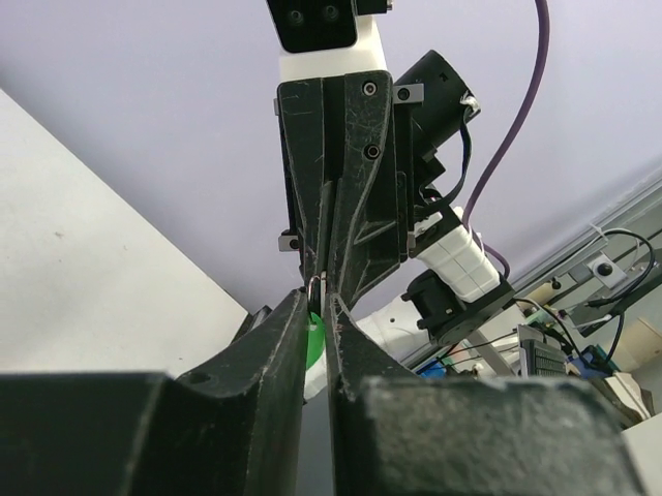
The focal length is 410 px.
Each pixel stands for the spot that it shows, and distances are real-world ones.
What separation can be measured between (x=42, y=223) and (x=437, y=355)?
73.9 centimetres

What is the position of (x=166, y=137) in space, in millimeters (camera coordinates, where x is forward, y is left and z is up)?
(777, 313, 220)

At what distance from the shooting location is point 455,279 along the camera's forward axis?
472 mm

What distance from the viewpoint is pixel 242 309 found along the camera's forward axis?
834mm

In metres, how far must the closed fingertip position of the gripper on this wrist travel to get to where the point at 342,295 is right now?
0.02

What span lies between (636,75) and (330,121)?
0.69 metres

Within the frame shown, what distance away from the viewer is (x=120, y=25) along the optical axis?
0.71 meters

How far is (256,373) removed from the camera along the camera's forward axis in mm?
77

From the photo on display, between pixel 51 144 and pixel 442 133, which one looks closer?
pixel 442 133

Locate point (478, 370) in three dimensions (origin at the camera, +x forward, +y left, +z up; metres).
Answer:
(1.470, -0.543, -0.428)

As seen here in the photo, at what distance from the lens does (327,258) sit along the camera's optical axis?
0.17 m

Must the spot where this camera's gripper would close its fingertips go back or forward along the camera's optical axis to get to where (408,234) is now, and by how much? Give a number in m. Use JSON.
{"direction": "forward", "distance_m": 0.076}

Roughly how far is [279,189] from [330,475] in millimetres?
753

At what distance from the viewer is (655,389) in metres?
2.37

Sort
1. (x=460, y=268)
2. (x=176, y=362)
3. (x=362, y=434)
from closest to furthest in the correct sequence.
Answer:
(x=362, y=434) → (x=460, y=268) → (x=176, y=362)

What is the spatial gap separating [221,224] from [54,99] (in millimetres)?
396

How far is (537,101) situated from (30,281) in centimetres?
80.7

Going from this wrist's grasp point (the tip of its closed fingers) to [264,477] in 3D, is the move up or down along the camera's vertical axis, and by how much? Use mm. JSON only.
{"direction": "down", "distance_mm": 21}

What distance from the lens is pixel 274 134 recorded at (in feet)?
2.47

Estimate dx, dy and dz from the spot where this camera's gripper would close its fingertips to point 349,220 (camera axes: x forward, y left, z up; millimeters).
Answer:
(25, -14, 31)

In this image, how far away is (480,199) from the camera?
74.2 centimetres

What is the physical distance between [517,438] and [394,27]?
0.74 metres

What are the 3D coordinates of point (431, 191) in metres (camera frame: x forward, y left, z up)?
(0.351, -0.089, 0.053)

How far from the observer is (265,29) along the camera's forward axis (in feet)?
2.26

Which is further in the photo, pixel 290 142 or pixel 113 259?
pixel 113 259

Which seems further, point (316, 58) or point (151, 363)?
point (151, 363)

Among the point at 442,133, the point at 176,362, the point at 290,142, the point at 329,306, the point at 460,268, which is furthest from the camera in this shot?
the point at 176,362
